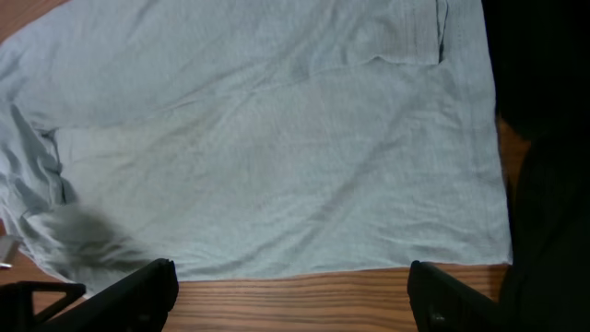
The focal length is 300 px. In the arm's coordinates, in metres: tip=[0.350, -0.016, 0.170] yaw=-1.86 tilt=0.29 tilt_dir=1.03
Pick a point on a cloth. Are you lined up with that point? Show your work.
Cloth: pixel (259, 133)
Going straight down, the gripper lands at: (351, 135)
Gap right in the picture ≈ -0.085 m
Gap up in the picture ≈ -0.005 m
Picture right, in the arm's axes = (cos(yaw), sin(yaw)) = (cos(-1.86), sin(-1.86)) = (-0.285, -0.958)
Picture up, in the arm's axes = (-sin(yaw), cos(yaw)) = (0.958, -0.285)
Move = gap right * picture right + gap up * picture up = -0.085 * (-0.285, -0.958) + (-0.005) * (0.958, -0.285) = (0.019, 0.083) m
New position = tip + move = (0.350, -0.016) + (0.019, 0.083) = (0.369, 0.067) m
Distance to move = sqrt(0.019^2 + 0.083^2) = 0.085 m
Lined up (within 0.02 m)? 0.085 >= 0.02, so no
